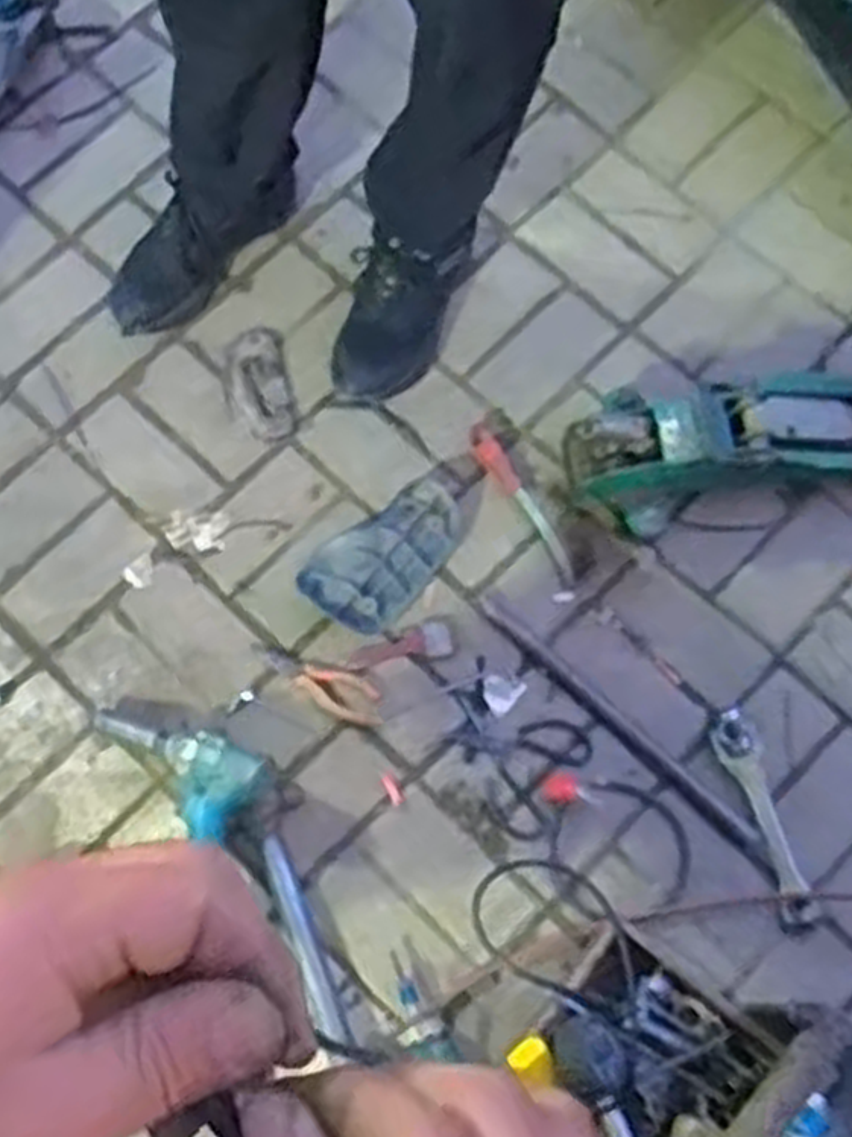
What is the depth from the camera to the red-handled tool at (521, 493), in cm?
136.7
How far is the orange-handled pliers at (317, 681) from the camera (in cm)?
133.5
